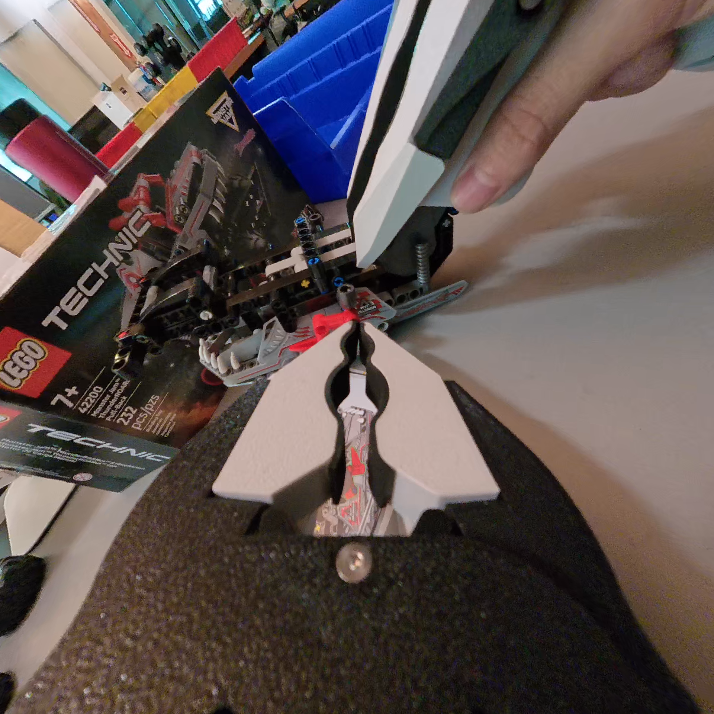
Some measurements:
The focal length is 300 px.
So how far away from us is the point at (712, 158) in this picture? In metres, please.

That's 0.153 m.

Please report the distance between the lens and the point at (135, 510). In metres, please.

I'd estimate 0.061 m.

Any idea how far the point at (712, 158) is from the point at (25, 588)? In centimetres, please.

54.7 cm

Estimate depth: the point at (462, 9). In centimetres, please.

Roughly 6.9 cm.

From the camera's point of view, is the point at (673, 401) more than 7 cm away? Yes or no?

yes

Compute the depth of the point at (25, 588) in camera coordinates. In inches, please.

The depth is 9.7 in.

